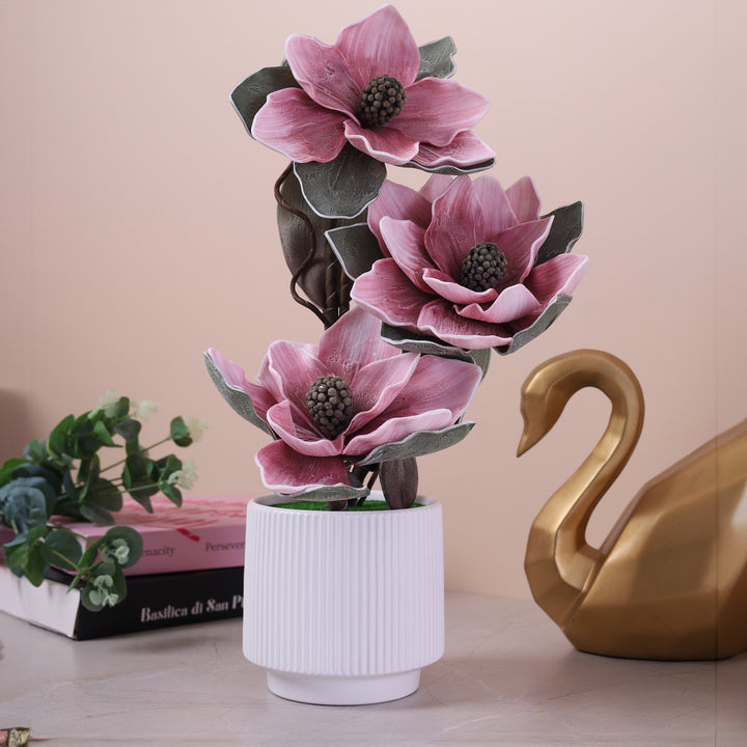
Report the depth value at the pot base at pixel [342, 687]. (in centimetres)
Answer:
97.8
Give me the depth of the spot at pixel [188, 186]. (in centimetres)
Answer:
140.6
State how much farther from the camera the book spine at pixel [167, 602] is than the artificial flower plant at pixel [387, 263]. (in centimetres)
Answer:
24.7
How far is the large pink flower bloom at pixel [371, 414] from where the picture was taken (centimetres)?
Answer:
93.7
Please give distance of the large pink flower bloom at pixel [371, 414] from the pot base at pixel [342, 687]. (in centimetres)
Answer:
19.8
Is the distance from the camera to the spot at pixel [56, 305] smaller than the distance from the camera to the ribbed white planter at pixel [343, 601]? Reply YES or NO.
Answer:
NO
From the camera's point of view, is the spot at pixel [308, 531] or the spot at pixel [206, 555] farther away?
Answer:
spot at pixel [206, 555]
